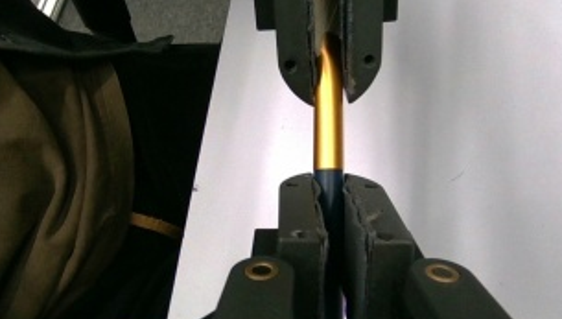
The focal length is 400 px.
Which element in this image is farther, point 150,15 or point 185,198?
point 150,15

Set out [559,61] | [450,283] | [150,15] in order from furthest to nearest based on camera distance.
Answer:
[150,15]
[559,61]
[450,283]

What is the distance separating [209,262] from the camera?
198 mm

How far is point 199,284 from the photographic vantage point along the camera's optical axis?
0.194 m

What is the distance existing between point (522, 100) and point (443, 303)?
0.195 metres

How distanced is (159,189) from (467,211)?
0.251 metres

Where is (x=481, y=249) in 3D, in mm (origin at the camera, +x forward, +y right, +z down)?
(184, 94, 42)

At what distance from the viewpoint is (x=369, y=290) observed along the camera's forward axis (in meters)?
0.074

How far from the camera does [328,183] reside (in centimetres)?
9.1

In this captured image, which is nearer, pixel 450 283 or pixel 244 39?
pixel 450 283

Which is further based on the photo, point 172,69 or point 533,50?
point 172,69

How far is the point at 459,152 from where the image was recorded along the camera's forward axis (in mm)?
206

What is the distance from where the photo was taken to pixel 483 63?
0.744 ft

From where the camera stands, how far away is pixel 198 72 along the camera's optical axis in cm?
40.7

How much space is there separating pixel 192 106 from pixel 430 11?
227 millimetres

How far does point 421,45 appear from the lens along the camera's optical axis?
0.237 m

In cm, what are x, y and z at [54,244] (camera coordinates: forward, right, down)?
(28.0, -16.0, 6.0)

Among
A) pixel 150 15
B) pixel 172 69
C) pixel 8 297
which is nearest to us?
pixel 8 297

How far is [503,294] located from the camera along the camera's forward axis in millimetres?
175

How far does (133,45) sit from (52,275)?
9.76 inches

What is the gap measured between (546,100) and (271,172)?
0.152 m

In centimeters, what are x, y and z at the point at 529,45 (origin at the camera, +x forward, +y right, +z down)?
(22.8, 14.2, -6.5)
